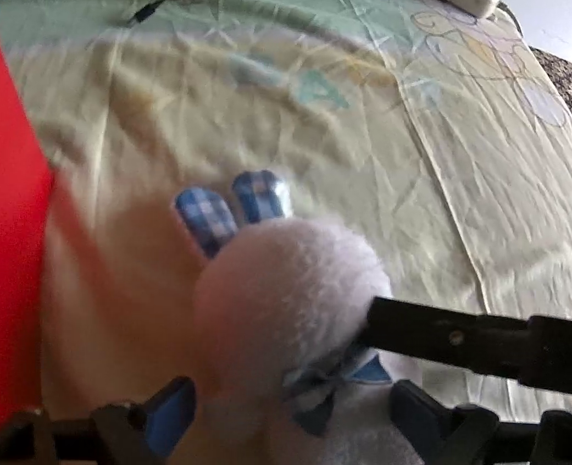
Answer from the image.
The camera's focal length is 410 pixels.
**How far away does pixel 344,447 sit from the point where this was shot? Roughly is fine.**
About 5 in

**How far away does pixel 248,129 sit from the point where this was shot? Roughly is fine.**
About 10 in

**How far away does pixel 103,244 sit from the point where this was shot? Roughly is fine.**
About 8 in

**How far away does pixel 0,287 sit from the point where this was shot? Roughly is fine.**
About 5 in

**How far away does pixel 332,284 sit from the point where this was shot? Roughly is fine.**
About 5 in

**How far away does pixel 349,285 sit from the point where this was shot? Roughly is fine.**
About 5 in

